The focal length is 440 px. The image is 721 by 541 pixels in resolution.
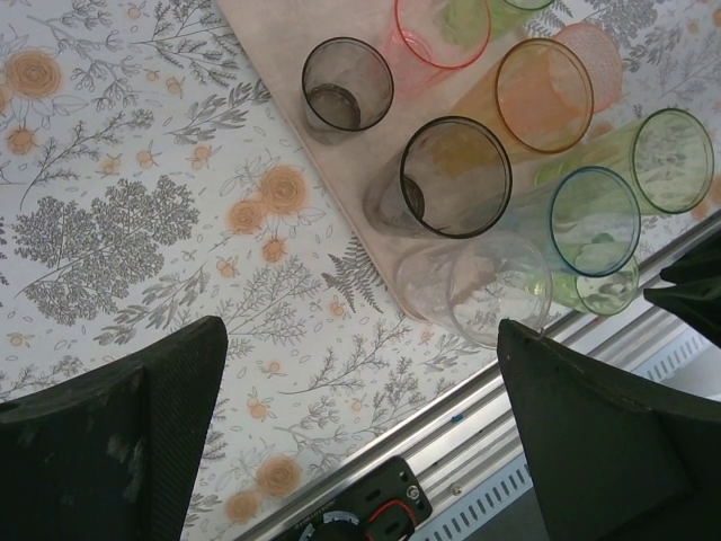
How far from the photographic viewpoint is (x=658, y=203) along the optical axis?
34.2 centimetres

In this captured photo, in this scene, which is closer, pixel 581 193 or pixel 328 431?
pixel 581 193

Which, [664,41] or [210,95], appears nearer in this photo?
[210,95]

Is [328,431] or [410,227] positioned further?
[328,431]

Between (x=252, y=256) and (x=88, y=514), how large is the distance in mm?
335

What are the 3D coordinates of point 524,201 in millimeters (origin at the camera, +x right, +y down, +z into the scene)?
(134, -56, 351)

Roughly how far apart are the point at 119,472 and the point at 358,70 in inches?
14.33

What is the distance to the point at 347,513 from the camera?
415mm

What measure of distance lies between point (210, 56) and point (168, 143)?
0.286 feet

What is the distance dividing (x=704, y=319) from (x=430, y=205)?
237mm

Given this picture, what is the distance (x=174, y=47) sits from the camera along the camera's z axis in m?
0.385

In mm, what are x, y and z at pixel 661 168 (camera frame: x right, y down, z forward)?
(241, -81, 344)

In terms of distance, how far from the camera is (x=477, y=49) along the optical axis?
1.192 feet

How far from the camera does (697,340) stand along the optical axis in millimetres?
533

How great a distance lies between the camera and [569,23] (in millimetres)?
485

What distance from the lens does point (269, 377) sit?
408mm

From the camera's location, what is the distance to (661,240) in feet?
1.701

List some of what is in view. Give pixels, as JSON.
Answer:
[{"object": "pink glass", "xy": [442, 28]}, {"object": "small smoky glass", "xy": [347, 85]}, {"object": "clear glass", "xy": [499, 295]}, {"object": "orange glass", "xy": [544, 96]}, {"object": "larger smoky glass", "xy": [455, 177]}]
